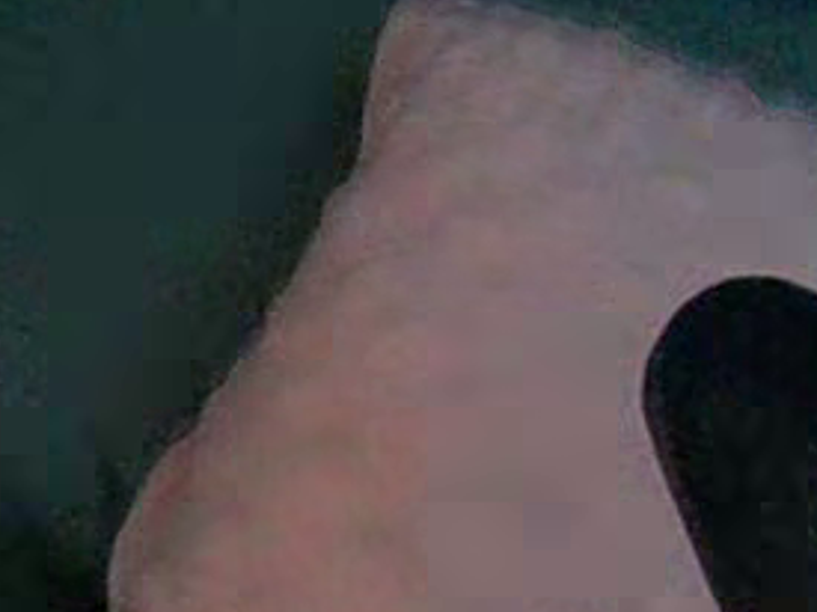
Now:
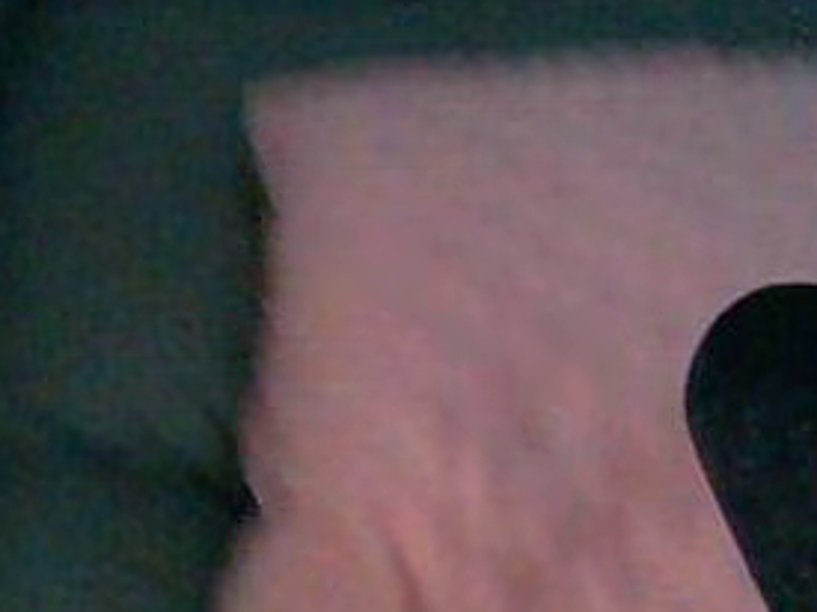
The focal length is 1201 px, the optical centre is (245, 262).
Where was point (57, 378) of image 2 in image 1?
out of view
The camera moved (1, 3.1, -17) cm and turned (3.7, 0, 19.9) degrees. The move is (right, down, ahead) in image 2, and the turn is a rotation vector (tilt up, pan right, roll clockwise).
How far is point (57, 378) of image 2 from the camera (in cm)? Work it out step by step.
Same point in image 1: out of view, so can't triangulate
Depth by eye ≈ 42.1 cm
